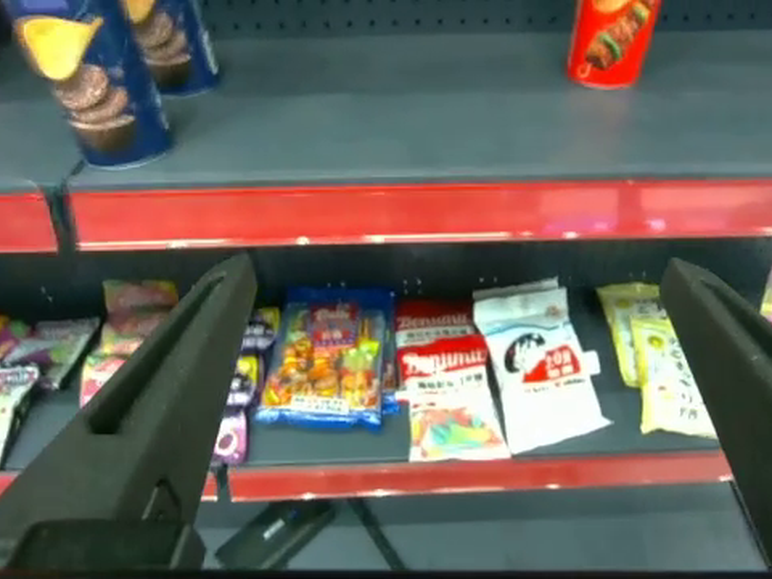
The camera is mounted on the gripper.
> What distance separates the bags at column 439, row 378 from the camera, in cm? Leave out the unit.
70.4
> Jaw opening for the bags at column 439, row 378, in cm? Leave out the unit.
10.3
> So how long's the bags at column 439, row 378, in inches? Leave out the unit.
6.3
